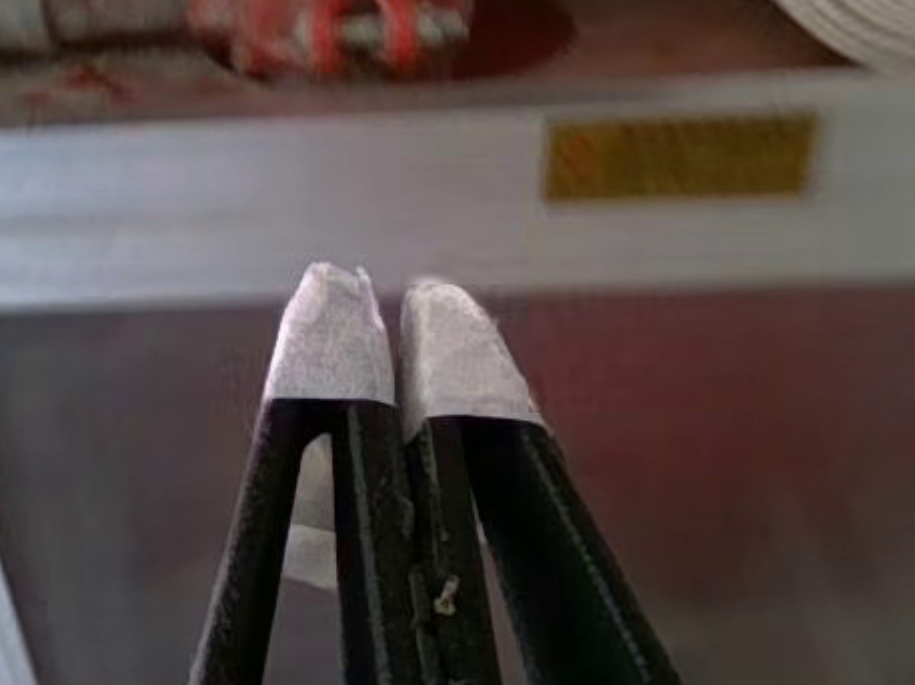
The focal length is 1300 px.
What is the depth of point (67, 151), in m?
0.451
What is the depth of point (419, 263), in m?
0.473
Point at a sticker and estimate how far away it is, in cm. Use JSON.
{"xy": [685, 157], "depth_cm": 43.9}
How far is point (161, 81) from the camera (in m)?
0.503
